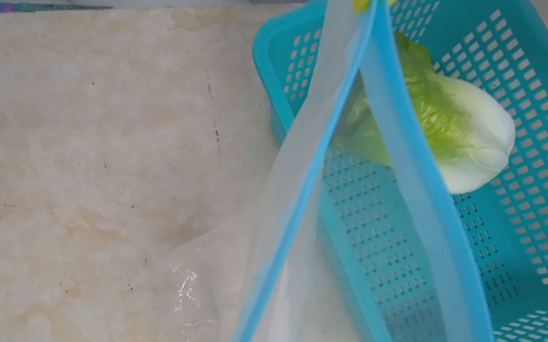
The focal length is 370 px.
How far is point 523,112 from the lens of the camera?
1.323 ft

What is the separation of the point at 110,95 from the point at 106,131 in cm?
4.1

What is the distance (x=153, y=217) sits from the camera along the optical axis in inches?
14.24

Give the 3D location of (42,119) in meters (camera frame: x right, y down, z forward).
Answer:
(-0.246, -0.053, 0.365)

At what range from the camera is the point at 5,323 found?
290 millimetres

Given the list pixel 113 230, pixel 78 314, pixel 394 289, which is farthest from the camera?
pixel 394 289

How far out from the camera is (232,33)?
1.499ft

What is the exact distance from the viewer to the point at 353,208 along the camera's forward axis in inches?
16.22

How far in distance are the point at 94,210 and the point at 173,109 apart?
13.5cm

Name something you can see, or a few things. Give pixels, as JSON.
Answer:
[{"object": "clear zipper bag", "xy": [294, 178]}]

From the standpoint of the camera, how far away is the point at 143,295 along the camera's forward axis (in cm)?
33.3

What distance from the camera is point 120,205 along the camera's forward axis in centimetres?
35.7

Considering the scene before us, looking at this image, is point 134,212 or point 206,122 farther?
point 206,122

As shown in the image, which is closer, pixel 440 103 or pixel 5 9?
pixel 440 103

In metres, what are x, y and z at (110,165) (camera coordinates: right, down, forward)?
(-0.171, -0.005, 0.368)

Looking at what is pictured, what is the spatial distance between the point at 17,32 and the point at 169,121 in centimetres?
19.7

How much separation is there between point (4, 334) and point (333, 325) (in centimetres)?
31.9

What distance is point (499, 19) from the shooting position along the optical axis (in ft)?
1.330
